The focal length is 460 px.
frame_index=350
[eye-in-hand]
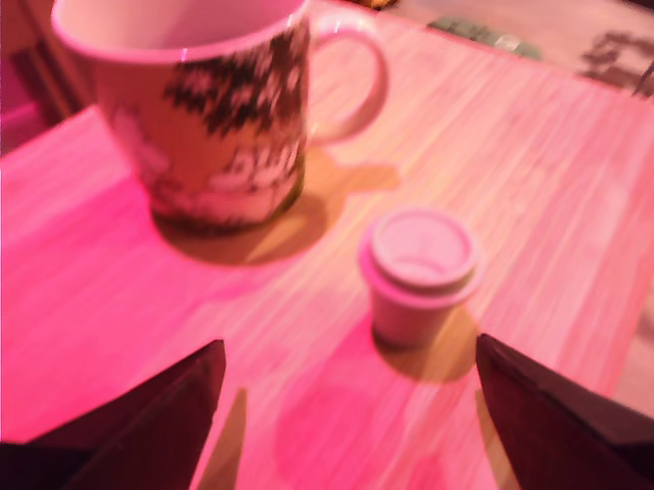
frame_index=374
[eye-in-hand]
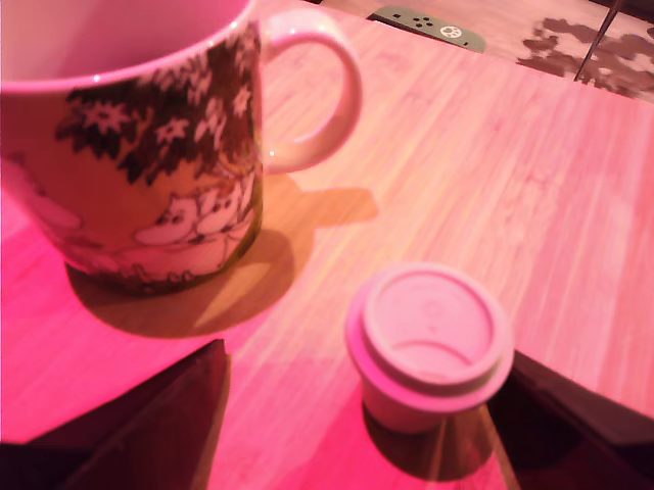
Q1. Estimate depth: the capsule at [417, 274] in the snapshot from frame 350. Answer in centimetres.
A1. 12.5

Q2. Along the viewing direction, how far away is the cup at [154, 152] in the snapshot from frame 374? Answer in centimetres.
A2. 10.2

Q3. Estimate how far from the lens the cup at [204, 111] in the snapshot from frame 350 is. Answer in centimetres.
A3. 13.8

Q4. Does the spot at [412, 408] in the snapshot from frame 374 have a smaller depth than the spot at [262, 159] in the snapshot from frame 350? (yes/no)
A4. Yes.

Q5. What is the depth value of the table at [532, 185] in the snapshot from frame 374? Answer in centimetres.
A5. 18.6

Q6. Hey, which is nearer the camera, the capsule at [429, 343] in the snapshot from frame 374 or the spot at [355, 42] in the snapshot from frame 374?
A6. capsule at [429, 343] in the snapshot from frame 374

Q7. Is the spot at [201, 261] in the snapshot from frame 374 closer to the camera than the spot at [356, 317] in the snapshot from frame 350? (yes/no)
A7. Yes.

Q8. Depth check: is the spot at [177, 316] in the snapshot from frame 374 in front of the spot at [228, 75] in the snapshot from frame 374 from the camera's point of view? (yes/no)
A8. No.

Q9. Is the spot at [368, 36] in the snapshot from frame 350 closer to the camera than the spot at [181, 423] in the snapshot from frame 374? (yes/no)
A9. No.

